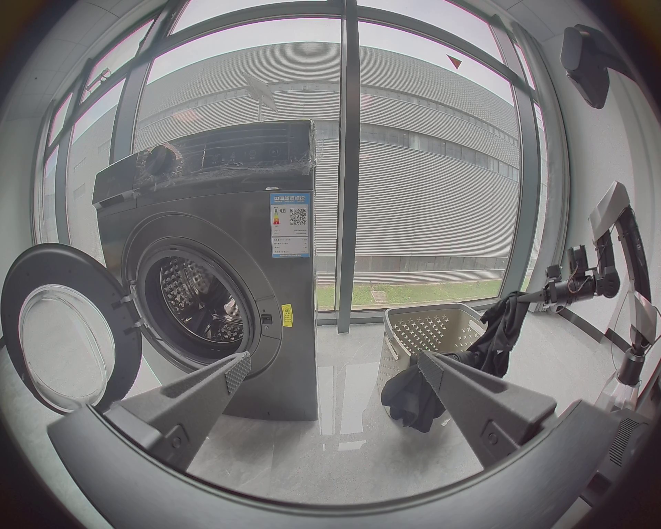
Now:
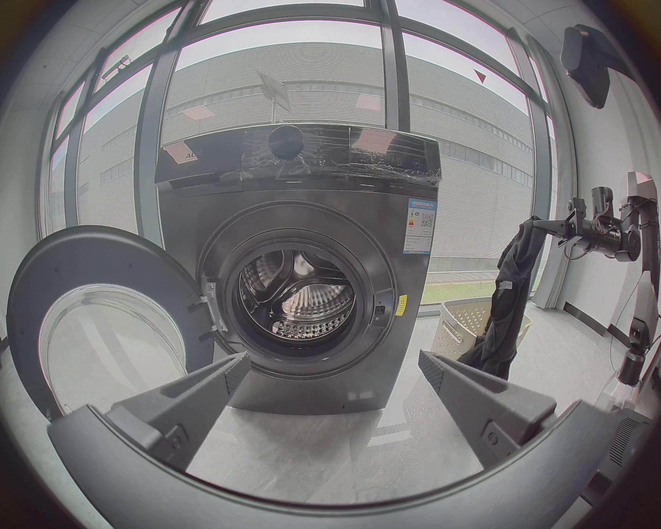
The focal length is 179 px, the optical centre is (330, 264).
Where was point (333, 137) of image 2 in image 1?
[192, 146]
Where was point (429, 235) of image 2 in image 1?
[305, 234]
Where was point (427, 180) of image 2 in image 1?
[288, 169]
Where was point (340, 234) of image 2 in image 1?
[208, 239]
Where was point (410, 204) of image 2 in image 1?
[272, 200]
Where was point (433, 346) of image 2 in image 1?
[381, 357]
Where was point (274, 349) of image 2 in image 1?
[189, 348]
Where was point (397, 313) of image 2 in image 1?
[284, 324]
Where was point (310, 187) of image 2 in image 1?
[176, 197]
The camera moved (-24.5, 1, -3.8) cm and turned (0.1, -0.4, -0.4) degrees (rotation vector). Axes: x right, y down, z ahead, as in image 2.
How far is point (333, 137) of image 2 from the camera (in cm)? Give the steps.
Match in image 1: (192, 146)
Lens distortion: too large to triangulate
Estimated depth ≈ 27.1 cm
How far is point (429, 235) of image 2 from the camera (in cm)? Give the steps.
Match in image 1: (305, 234)
Lens distortion: too large to triangulate
Estimated depth ≈ 33.8 cm
